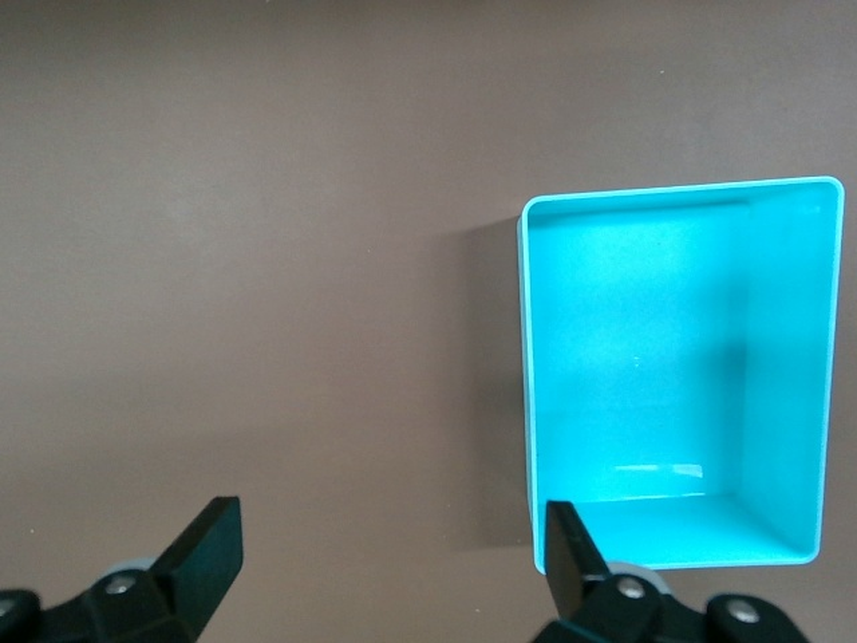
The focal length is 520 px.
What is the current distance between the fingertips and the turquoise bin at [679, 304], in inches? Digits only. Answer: 16.8
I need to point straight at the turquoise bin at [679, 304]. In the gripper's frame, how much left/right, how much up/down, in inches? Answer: 10.0 to the right, 1.5 up
